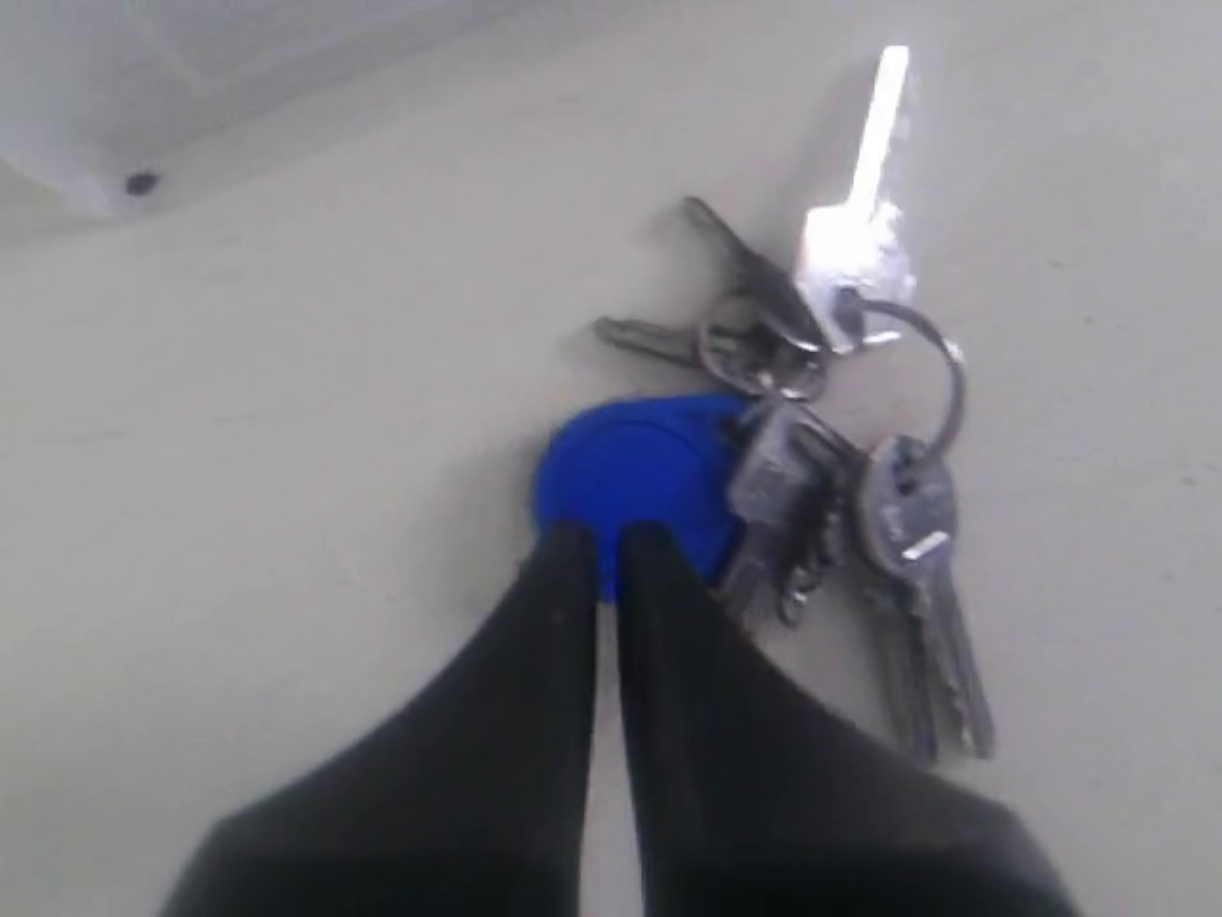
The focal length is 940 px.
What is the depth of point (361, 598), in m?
0.148
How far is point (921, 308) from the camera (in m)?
0.160
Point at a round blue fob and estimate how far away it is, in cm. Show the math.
Position in the image: (631, 480)
Endpoints: (529, 497), (728, 497)
Size in pixels = 728 − 529 = 199 px
Real size ≈ 3.0 cm
Distance = focal length × real size ÷ size in pixels = 940 × 3.0 ÷ 199 = 14.2 cm
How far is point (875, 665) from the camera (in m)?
0.153
